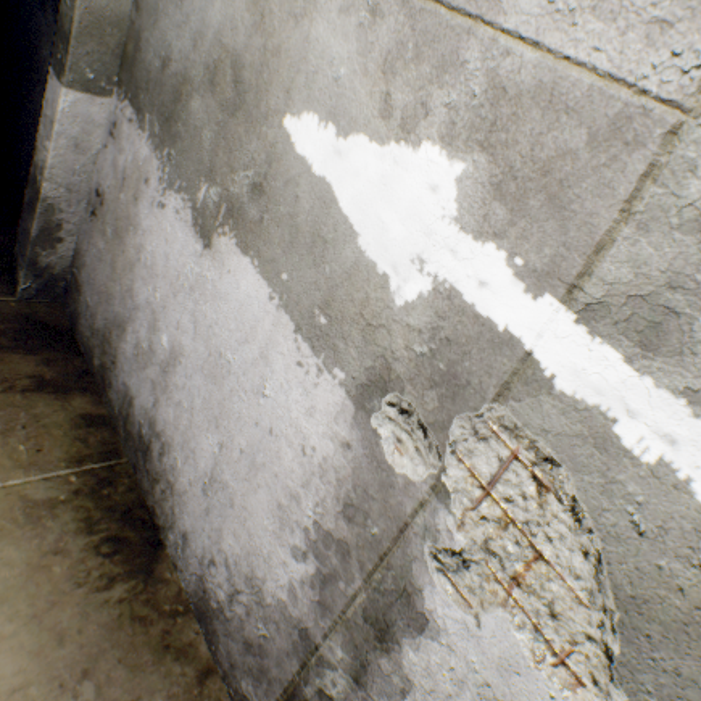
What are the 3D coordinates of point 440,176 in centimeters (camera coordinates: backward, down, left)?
(-116, -41, -21)

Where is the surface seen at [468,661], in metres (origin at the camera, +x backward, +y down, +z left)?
(-1.25, 0.71, -0.28)

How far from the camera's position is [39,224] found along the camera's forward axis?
2.84 m

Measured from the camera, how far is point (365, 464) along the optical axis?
1454mm

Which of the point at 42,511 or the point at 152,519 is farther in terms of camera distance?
the point at 152,519

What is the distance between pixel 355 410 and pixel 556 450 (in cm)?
59

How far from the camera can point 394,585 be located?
141 centimetres

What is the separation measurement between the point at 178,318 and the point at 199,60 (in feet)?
3.36

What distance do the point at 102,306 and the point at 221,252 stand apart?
1.18 m

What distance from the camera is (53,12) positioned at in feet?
10.5

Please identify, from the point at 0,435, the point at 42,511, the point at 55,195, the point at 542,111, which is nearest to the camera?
the point at 542,111

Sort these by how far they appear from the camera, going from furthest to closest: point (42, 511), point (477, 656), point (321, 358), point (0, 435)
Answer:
point (0, 435) > point (42, 511) > point (321, 358) > point (477, 656)

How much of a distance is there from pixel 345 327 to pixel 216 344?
0.71 metres

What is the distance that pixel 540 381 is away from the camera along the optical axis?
1.04 m

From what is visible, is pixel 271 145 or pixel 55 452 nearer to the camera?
pixel 271 145

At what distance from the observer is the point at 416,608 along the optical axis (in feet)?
4.45

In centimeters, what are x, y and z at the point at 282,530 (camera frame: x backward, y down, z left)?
(-175, 57, 21)

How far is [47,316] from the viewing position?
3.08 metres

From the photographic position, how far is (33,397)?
8.61 ft

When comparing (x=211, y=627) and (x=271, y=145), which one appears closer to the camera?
(x=271, y=145)

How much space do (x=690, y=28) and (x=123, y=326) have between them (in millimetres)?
2506

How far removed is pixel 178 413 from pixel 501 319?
156cm

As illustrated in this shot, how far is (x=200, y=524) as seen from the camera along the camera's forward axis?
83.6 inches
